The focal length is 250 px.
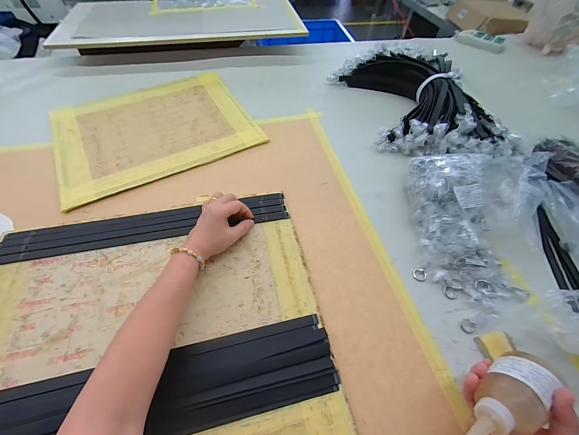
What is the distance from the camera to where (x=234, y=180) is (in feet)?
1.889

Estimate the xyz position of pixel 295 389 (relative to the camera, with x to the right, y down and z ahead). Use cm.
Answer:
(0.9, 23.1, 33.9)

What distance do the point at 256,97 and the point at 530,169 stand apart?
0.729m

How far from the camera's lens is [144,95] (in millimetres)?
743

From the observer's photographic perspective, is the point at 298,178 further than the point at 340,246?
Yes

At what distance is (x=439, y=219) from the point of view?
0.464 metres

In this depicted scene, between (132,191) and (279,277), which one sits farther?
(132,191)

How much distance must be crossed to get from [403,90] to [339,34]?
1.560m

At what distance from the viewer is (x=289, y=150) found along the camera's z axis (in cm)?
63.4

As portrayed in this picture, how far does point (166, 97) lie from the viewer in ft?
2.457

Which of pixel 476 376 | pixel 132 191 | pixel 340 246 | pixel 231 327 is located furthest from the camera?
pixel 132 191

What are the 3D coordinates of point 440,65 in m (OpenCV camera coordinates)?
(0.486, -0.486, 0.806)

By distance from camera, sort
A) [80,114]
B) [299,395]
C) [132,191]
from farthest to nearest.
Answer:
[80,114]
[132,191]
[299,395]

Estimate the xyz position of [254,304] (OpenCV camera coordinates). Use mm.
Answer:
(-55, 139, 402)

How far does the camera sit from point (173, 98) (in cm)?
74.8

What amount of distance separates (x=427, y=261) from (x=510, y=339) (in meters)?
0.157

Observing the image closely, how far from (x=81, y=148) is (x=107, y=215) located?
0.233 meters

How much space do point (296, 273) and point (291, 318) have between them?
0.075 metres

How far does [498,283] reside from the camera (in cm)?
43.5

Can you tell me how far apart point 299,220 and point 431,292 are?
27.0 cm

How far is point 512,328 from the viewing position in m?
0.392

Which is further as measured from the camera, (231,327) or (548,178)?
(548,178)

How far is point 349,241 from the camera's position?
48.6cm
